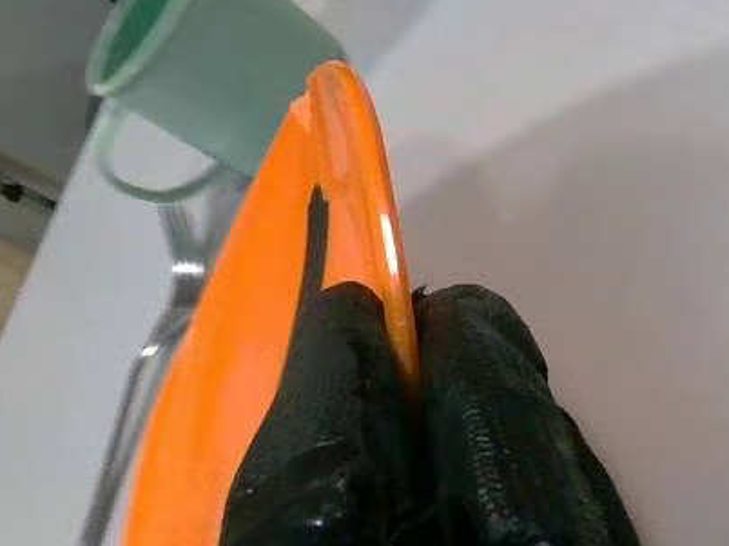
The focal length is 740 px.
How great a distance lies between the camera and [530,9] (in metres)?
0.250

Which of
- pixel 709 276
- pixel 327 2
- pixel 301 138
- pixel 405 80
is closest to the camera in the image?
pixel 709 276

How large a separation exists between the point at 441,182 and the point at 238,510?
0.190 meters

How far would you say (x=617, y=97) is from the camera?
20.4 centimetres

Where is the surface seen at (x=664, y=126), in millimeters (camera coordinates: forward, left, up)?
(188, -76, 37)

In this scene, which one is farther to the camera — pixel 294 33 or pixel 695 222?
pixel 294 33

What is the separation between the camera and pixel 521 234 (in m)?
0.210

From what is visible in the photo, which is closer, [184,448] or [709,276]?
[709,276]

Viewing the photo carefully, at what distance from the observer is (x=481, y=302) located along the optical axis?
0.291 feet

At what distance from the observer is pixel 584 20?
0.743ft

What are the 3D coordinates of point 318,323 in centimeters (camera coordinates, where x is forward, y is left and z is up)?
(8.2, 0.5, -0.6)

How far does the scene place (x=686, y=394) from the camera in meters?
0.154

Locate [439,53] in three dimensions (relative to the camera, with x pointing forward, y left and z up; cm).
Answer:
(27.8, -2.8, 8.3)

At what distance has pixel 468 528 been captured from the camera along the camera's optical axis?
0.064 m

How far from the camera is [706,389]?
15.2cm

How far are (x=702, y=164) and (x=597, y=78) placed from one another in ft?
0.166

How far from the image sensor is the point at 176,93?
28.3cm

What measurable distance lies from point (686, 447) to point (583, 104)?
0.104 m

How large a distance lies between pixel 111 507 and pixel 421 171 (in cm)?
19.8

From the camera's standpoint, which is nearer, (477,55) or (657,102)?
(657,102)

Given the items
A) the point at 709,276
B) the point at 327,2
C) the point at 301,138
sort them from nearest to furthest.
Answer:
1. the point at 709,276
2. the point at 301,138
3. the point at 327,2

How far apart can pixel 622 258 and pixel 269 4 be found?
0.613ft

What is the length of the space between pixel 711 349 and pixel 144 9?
10.62 inches
